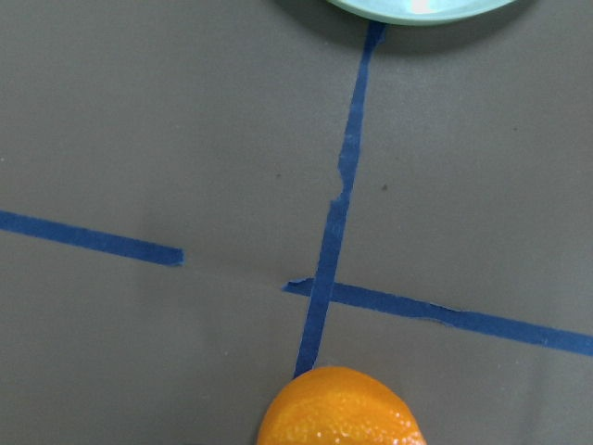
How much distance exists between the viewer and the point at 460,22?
0.23 m

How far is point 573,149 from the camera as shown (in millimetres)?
222

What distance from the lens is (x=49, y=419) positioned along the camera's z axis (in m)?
0.21

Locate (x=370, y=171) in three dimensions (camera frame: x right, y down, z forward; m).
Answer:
(0.038, -0.026, 0.222)

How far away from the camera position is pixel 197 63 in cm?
22.7

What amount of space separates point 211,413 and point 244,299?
5.8 cm

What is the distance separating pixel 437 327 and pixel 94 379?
0.17 m

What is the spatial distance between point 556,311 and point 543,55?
0.13 meters

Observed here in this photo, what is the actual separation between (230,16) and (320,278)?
147 mm

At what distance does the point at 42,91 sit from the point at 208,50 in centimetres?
9.1

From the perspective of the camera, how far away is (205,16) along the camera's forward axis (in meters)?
0.23

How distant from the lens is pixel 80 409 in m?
0.21

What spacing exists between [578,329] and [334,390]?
0.13 metres

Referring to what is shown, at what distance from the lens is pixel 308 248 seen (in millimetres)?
219

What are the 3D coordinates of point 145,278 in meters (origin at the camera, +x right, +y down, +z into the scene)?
(-0.078, 0.029, 0.218)

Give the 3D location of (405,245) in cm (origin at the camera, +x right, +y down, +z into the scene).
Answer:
(5.5, 1.2, 21.9)

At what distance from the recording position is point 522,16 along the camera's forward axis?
0.23m

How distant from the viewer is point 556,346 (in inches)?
8.46
